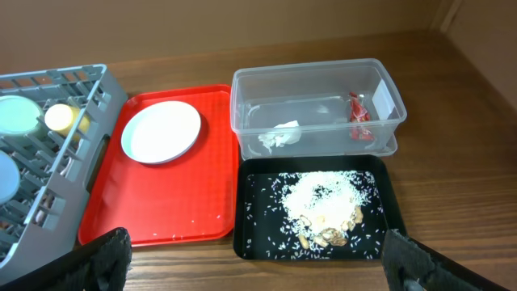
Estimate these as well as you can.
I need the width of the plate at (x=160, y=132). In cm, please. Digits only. 18.3
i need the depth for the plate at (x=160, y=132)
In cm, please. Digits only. 61.0
